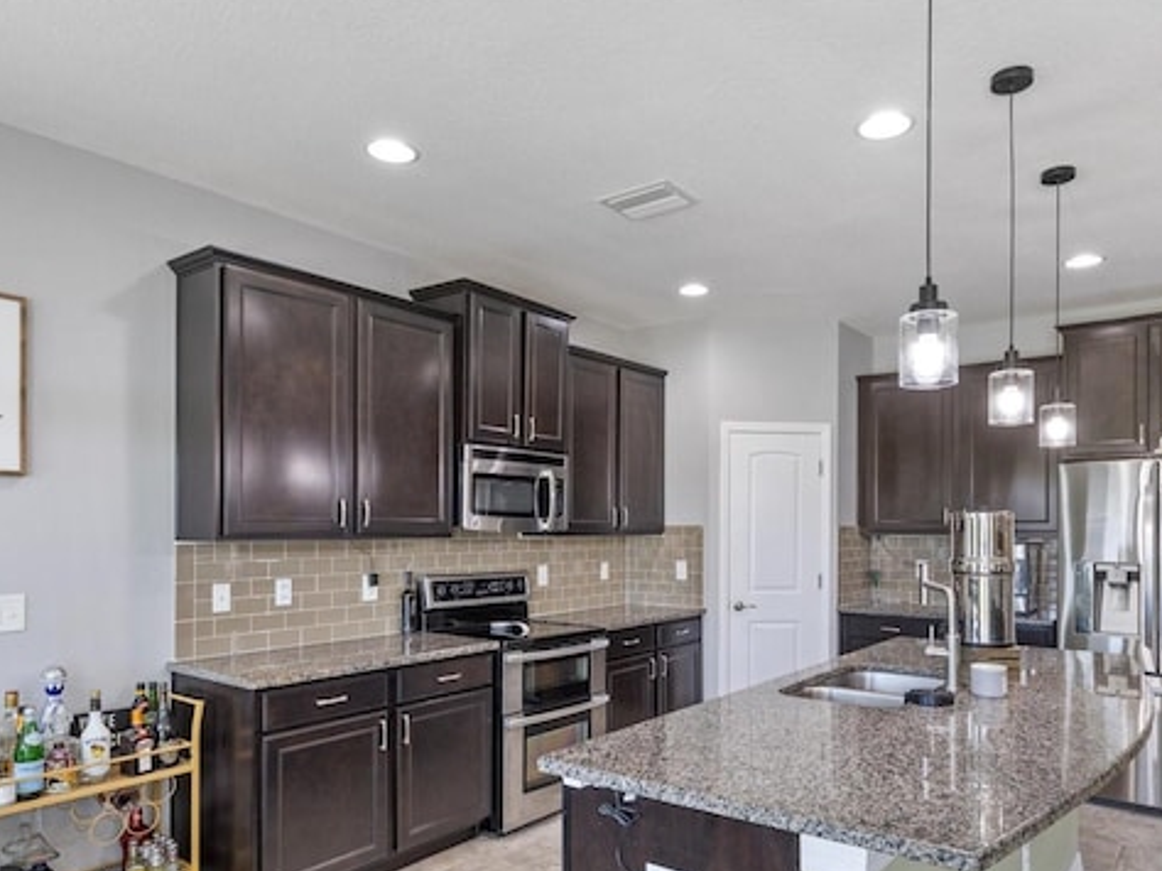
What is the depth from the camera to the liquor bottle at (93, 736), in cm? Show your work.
Opposite edges: (95, 691), (95, 780)
Actual size across the line of sight ≈ 28.7 cm
Apparent size = 780 - 691 = 89 px
Focal length ≈ 830 px
Depth = focal length · actual size / apparent size = 830 · 28.7 / 89 = 267.7 cm
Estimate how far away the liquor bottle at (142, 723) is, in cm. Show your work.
Opposite edges: (137, 684), (145, 773)
Actual size across the line of sight ≈ 30.3 cm
Apparent size = √((145 - 137)² + (773 - 684)²) = 89 px
Depth = focal length · actual size / apparent size = 830 · 30.3 / 89 = 282.6 cm
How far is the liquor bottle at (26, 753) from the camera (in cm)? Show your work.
Opposite edges: (29, 708), (28, 799)
Actual size across the line of sight ≈ 27.7 cm
Apparent size = √((29 - 28)² + (799 - 708)²) = 91 px
Depth = focal length · actual size / apparent size = 830 · 27.7 / 91 = 252.6 cm
